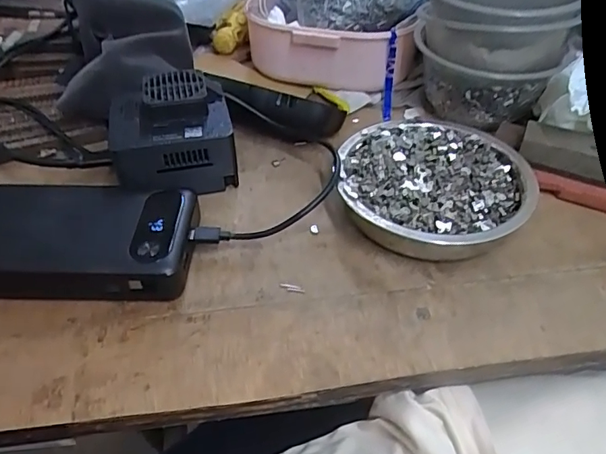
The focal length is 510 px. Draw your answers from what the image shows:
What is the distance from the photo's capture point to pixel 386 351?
0.259m

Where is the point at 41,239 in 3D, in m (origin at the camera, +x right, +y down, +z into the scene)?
(-0.145, 0.007, 0.281)

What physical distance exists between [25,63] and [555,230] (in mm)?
437

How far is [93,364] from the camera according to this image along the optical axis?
0.253 m

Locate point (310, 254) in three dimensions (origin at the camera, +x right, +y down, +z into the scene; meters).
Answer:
(0.004, 0.017, 0.304)

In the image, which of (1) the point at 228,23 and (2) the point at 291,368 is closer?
(2) the point at 291,368

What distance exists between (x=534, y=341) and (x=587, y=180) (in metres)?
0.134

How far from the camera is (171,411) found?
0.237 m

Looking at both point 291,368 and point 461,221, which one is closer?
point 291,368

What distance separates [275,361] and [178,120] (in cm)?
17.0

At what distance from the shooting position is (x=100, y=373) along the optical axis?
0.819 feet

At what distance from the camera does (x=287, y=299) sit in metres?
0.281

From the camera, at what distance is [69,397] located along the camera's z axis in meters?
0.240

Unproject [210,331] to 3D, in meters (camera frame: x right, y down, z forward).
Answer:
(-0.049, 0.055, 0.267)

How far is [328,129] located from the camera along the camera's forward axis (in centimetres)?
37.2

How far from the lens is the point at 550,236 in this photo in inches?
12.34

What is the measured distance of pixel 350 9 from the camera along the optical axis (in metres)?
0.396

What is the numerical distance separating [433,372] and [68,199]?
229 millimetres

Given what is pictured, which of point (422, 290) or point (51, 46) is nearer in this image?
point (422, 290)

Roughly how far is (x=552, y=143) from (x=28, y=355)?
335mm

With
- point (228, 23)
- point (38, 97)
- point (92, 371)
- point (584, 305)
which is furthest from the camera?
point (228, 23)

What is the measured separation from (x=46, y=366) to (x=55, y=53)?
0.299 meters

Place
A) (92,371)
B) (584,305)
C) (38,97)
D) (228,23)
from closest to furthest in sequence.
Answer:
(92,371)
(584,305)
(38,97)
(228,23)
